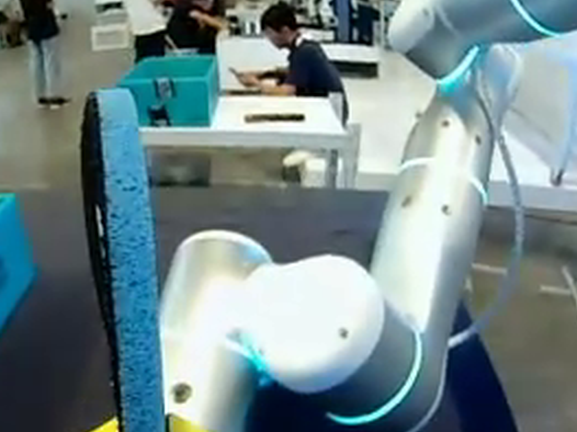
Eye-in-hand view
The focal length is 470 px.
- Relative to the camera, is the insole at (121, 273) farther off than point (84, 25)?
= no
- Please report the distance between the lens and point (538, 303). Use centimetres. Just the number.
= 187.9
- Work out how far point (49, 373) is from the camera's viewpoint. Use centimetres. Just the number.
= 45.8
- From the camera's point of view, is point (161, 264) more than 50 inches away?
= no
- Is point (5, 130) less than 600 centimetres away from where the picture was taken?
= yes
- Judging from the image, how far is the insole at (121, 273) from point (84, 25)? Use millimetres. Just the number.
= 8520
